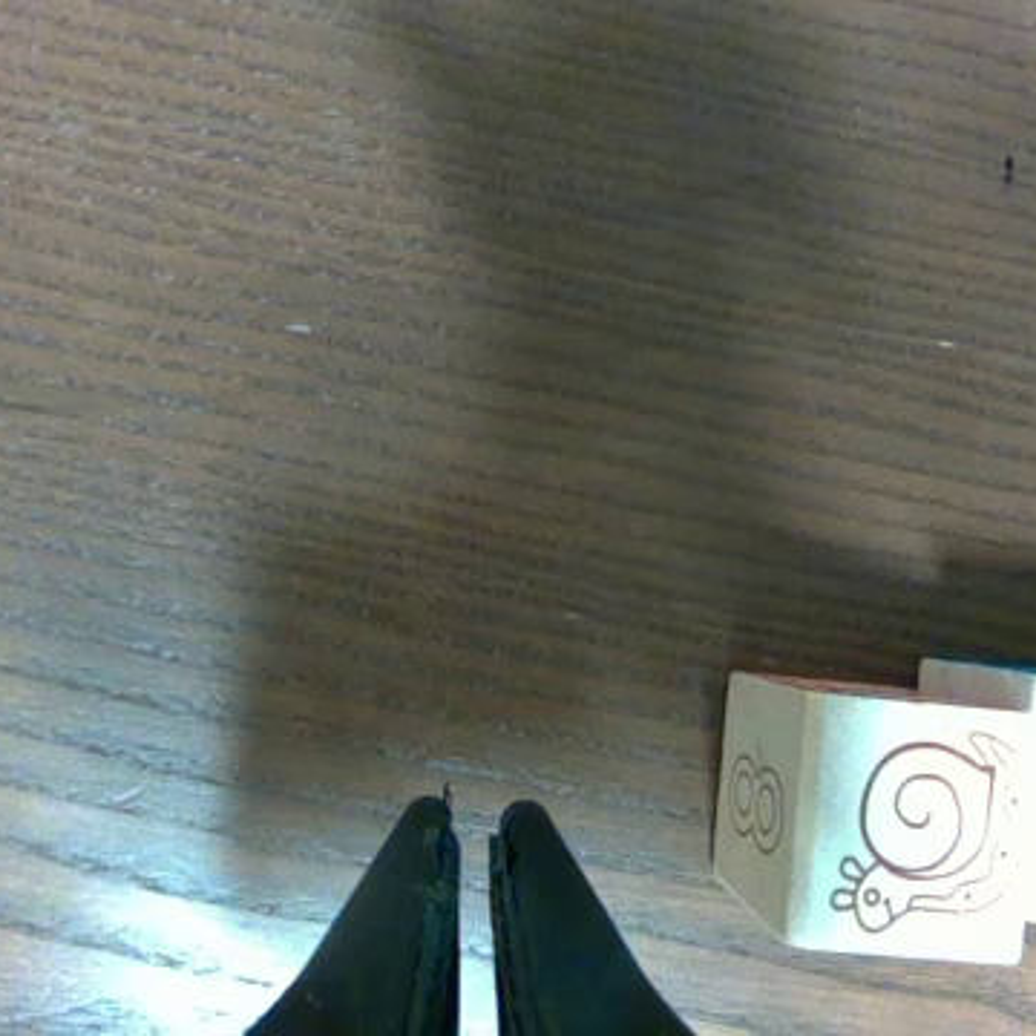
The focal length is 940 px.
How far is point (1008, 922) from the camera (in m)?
0.11
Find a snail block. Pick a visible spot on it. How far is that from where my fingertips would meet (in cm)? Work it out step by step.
Where the fingertips would meet: at (467, 851), depth ≈ 9.5 cm
Snail block: at (867, 847), depth ≈ 11.1 cm
Ahead = object depth - fingertip depth = 11.1 - 9.5 = 1.6 cm
Right of the fingertips ≈ 4.8 cm
Down from the fingertips ≈ 0.5 cm
Total distance = √(ahead² + right² + down²) = √(1.6² + 4.8² + 0.5²) = 5.1 cm
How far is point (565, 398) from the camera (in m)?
0.14
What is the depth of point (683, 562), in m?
0.14
